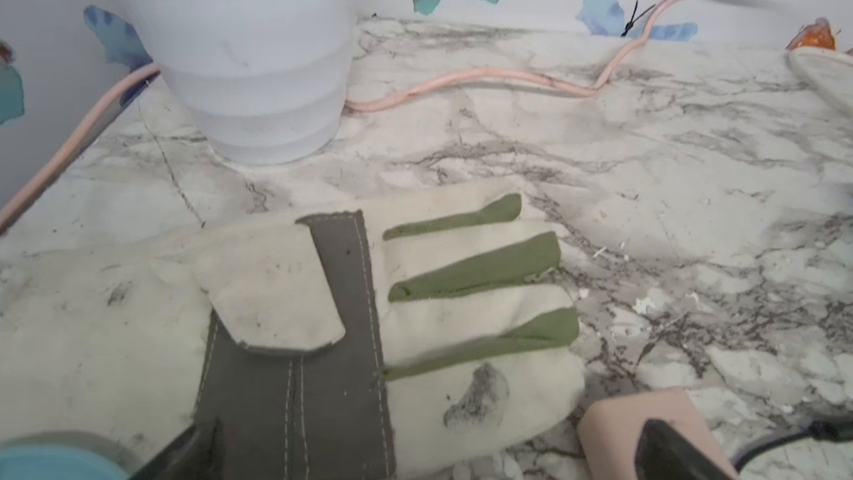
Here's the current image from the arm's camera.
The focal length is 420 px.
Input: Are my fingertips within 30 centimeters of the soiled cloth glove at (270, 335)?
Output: yes
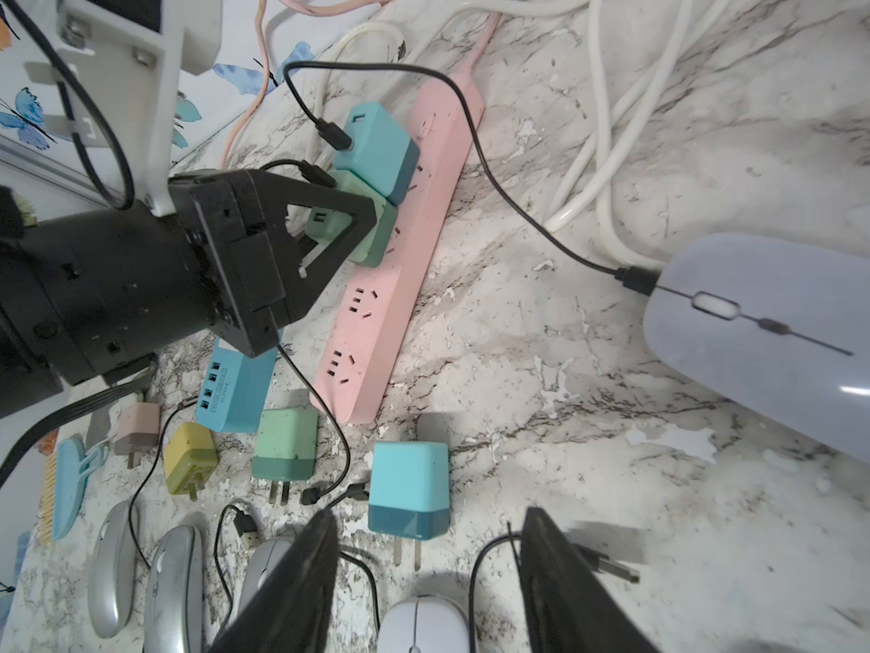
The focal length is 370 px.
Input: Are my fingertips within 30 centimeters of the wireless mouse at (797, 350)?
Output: yes
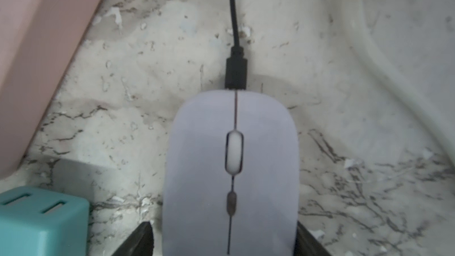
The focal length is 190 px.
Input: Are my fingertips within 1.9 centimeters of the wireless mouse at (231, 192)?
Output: no
